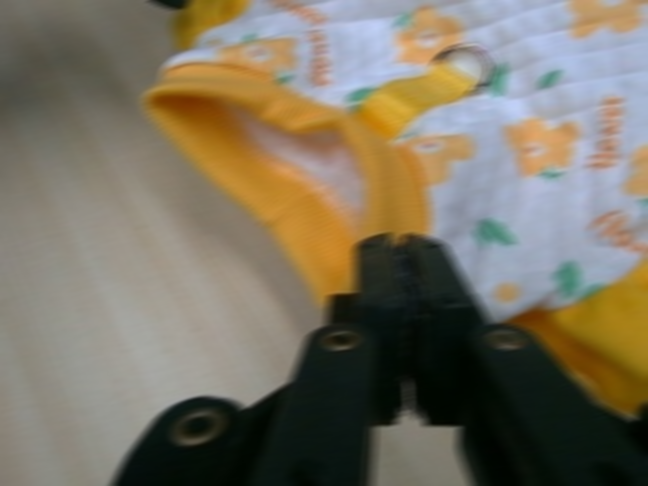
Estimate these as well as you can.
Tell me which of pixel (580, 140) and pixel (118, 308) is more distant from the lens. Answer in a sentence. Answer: Between pixel (118, 308) and pixel (580, 140), the one that lies farther from the camera is pixel (118, 308).
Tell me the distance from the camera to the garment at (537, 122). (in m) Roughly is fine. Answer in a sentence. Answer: The camera sees the garment at (537, 122) at a depth of 0.16 m.
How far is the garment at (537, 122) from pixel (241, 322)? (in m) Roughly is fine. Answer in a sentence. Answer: The distance of the garment at (537, 122) from pixel (241, 322) is about 0.13 m.
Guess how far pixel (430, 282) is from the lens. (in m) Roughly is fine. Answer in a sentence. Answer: From where the picture was taken, pixel (430, 282) is about 0.08 m away.
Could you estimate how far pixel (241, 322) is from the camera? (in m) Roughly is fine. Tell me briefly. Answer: The depth of pixel (241, 322) is 0.16 m.
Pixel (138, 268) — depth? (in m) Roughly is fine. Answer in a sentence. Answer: The estimated depth of pixel (138, 268) from the camera is 0.18 m.
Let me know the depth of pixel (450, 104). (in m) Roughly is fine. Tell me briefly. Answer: From the lens, pixel (450, 104) is about 0.17 m away.
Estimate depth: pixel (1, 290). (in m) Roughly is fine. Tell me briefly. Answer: Looking through the camera, pixel (1, 290) is about 0.19 m away.
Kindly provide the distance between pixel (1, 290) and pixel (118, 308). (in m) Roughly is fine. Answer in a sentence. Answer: Taking depth into account, pixel (1, 290) and pixel (118, 308) are 0.05 m apart.
